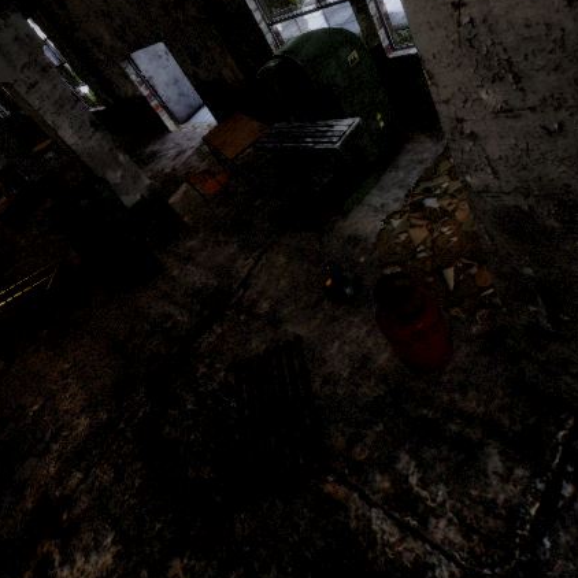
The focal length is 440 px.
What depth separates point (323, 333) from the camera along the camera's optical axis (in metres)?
4.61

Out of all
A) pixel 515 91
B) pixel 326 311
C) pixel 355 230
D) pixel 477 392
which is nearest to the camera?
pixel 515 91

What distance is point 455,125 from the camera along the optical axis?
1753 millimetres

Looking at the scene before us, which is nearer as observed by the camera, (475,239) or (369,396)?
(369,396)

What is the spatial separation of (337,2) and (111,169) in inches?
152

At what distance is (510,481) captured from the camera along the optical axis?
3146mm

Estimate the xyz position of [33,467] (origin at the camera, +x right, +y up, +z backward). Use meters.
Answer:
(-3.16, -2.17, -5.44)

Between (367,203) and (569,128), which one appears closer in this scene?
(569,128)

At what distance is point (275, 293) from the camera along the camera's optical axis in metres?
5.32

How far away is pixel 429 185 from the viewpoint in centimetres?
520

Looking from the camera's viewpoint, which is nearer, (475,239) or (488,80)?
(488,80)

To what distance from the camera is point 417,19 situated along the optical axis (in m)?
1.47

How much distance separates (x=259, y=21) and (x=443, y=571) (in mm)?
6862

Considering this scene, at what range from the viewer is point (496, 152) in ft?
5.76

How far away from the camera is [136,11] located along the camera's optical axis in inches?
307

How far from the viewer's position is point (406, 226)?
4976 millimetres

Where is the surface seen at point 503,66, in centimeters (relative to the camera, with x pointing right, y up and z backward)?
(71, 75, -144)

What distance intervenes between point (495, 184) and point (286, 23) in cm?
1351

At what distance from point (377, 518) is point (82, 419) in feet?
12.8

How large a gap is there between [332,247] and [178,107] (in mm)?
8005

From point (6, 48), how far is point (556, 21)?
5973 mm

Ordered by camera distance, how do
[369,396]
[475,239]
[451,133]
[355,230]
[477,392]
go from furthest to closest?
[355,230] → [475,239] → [369,396] → [477,392] → [451,133]

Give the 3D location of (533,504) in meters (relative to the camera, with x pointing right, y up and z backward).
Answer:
(1.50, -1.31, -3.02)
